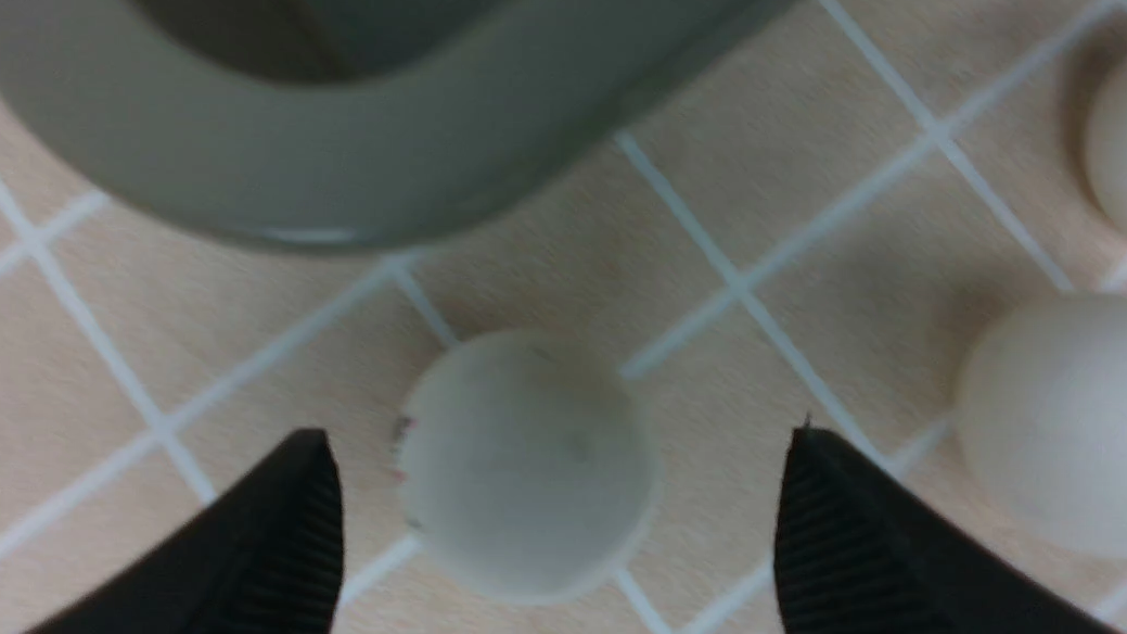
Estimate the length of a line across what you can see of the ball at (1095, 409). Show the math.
Actual size ≈ 3.8 cm
Opposite edges: (1095, 295), (1095, 555)
Apparent size = 555 - 295 = 260 px
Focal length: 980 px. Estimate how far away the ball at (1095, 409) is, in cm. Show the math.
Depth = focal length × actual size / apparent size = 980 × 3.8 / 260 = 14.3 cm
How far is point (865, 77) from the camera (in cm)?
18.2
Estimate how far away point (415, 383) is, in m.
0.164
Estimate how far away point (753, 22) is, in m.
0.086
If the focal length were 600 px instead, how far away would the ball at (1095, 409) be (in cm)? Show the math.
Depth = focal length × actual size / apparent size = 600 × 3.8 / 260 = 8.8 cm
